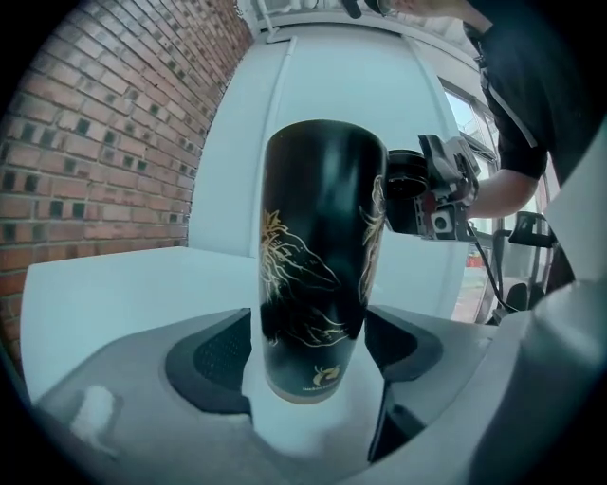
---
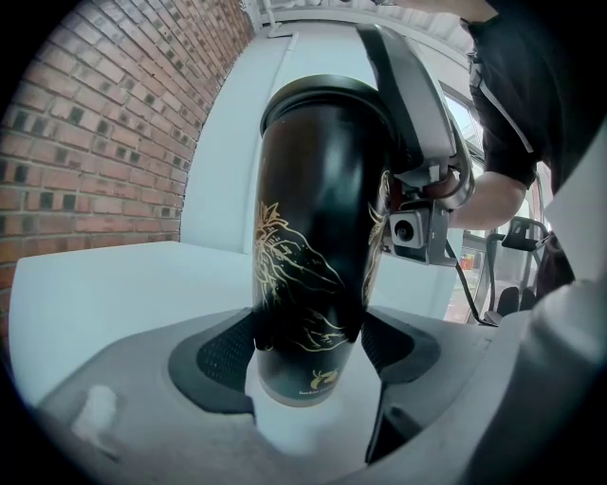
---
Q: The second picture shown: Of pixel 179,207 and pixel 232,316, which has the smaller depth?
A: Pixel 232,316.
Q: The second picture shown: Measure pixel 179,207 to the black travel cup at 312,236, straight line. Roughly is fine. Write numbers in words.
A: Eighty-two centimetres.
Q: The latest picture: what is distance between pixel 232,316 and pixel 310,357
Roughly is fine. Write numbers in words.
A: Six centimetres.
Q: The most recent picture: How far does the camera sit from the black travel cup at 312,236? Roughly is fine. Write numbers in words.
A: Seven centimetres.
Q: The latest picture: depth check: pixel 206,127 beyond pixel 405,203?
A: Yes.
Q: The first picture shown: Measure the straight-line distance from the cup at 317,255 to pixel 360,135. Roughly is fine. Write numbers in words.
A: Seven centimetres.
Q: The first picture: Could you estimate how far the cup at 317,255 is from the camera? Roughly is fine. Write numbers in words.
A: Seven centimetres.
